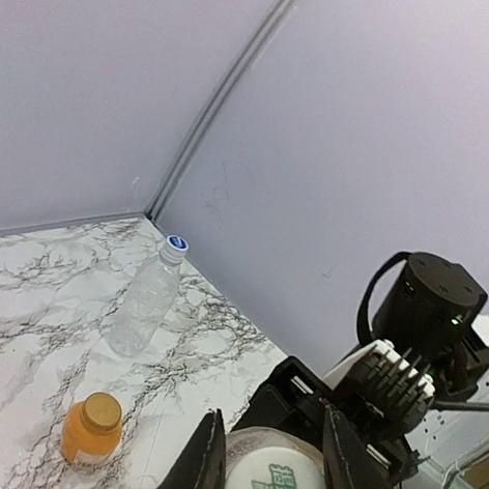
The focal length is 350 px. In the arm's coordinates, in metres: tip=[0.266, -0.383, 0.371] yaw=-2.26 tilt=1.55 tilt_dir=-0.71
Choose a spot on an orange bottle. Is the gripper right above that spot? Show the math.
Orange bottle: pixel (93, 422)
Spot straight below the gripper: (275, 428)
Offset right in the image ≈ -0.042 m
Offset up in the image ≈ 0.114 m
Image right, in the arm's axes = (cos(yaw), sin(yaw)) = (cos(-2.26), sin(-2.26)) = (-0.636, -0.772)
Image up, in the arm's axes = (-sin(yaw), cos(yaw)) = (0.772, -0.636)
Move = offset right × image right + offset up × image up = -0.042 × (-0.636, -0.772) + 0.114 × (0.772, -0.636) = (0.115, -0.040) m
Target = tip + move = (0.266, -0.383) + (0.115, -0.040) = (0.381, -0.423) m
Distance to move = √(0.115² + (-0.040)²) = 0.122 m
Lined up (within 0.02 m)? 0.122 ≥ 0.02, so no
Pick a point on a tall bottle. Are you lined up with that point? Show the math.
Tall bottle: pixel (151, 292)
Spot straight below the gripper: (275, 428)
Offset right in the image ≈ -0.046 m
Offset up in the image ≈ 0.306 m
Image right, in the arm's axes = (cos(yaw), sin(yaw)) = (cos(-2.26), sin(-2.26)) = (-0.636, -0.772)
Image up, in the arm's axes = (-sin(yaw), cos(yaw)) = (0.772, -0.636)
Move = offset right × image right + offset up × image up = -0.046 × (-0.636, -0.772) + 0.306 × (0.772, -0.636) = (0.265, -0.159) m
Target = tip + move = (0.266, -0.383) + (0.265, -0.159) = (0.531, -0.542) m
Distance to move = √(0.265² + (-0.159)²) = 0.309 m
Lined up (within 0.02 m)? 0.309 ≥ 0.02, so no
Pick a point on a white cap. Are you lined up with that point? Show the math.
White cap: pixel (174, 250)
Spot straight below the gripper: (275, 428)
Offset right in the image ≈ -0.046 m
Offset up in the image ≈ 0.317 m
Image right, in the arm's axes = (cos(yaw), sin(yaw)) = (cos(-2.26), sin(-2.26)) = (-0.636, -0.772)
Image up, in the arm's axes = (-sin(yaw), cos(yaw)) = (0.772, -0.636)
Move = offset right × image right + offset up × image up = -0.046 × (-0.636, -0.772) + 0.317 × (0.772, -0.636) = (0.274, -0.166) m
Target = tip + move = (0.266, -0.383) + (0.274, -0.166) = (0.540, -0.549) m
Distance to move = √(0.274² + (-0.166)²) = 0.320 m
Lined up (within 0.02 m)? 0.320 ≥ 0.02, so no
